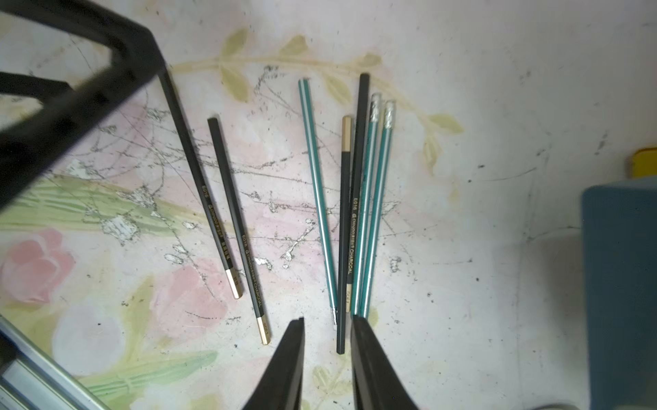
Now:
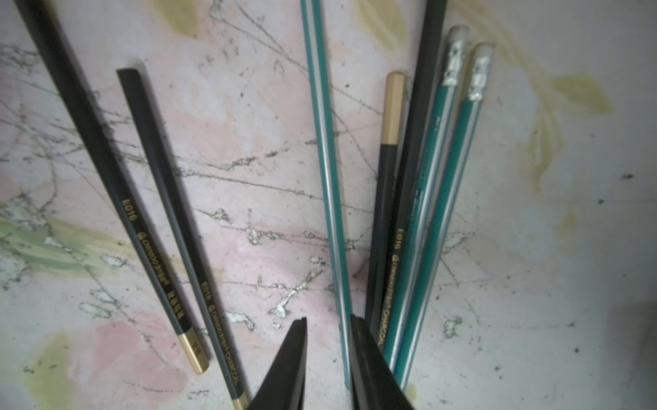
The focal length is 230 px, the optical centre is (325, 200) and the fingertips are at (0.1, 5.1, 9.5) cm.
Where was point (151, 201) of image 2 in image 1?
[215, 187]
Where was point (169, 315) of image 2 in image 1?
[221, 257]
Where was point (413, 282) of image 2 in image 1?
[366, 231]
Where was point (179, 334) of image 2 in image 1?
[226, 269]
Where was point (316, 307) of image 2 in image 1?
[310, 252]
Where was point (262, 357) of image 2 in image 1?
[277, 290]
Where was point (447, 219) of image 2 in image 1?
[381, 193]
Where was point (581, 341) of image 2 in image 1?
[479, 272]
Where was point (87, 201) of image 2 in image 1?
[179, 188]
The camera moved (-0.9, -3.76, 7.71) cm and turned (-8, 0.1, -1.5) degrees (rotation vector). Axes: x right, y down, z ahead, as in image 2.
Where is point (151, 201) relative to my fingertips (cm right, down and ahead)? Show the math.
Same point in image 1: (215, 187)
Lens distortion: small
With the camera's turn undone = (215, 187) rotated by (8, -0.1, 1.5) degrees = (213, 151)
Disparity in x = 213 − 151 = 62 px
Pixels from centre = 213 − 325 = -112 px
Depth = (focal length × move right − pixels from centre × move ahead) ÷ disparity = (230 × (-0.9) − (-112) × 7.71) ÷ 62 = (-207 − (-863.52)) ÷ 62 = 656.52 ÷ 62 = 10.6 cm
Right of the camera = (x − centre x) × depth ÷ focal length = (151 − 325) × 10.6 ÷ 230 = -8.0 cm
Down from the camera = (y − centre y) × depth ÷ focal length = (201 − 200) × 10.6 ÷ 230 = 0.0 cm
From the fingertips = (right, down, depth) − fingertips = (-8.0, 0.0, 10.6) − (0.1, 5.1, 9.5) = (-8.1, -5.1, 1.1) cm
Would the fingertips close on that exact spot? no
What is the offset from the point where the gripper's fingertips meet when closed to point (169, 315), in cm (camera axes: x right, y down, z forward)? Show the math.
Same point in image 1: (221, 257)
Lens distortion: small
With the camera's turn undone = (221, 257) rotated by (8, -0.1, 1.5) degrees = (222, 221)
Disparity in y = 221 − 315 = -94 px
Pixels from centre = 221 − 200 = 21 px
Depth = (focal length × move down − pixels from centre × move ahead) ÷ disparity = (230 × (-3.76) − 21 × 7.71) ÷ (-94) = (-864.8 − 161.91) ÷ (-94) = -1026.71 ÷ (-94) = 10.9 cm
Right of the camera ≈ -7.4 cm
Down from the camera ≈ 5.2 cm
From the fingertips = (right, down, depth) − fingertips = (-7.4, 5.2, 10.9) − (0.1, 5.1, 9.5) = (-7.5, 0.1, 1.4) cm
Would the fingertips close on that exact spot? no
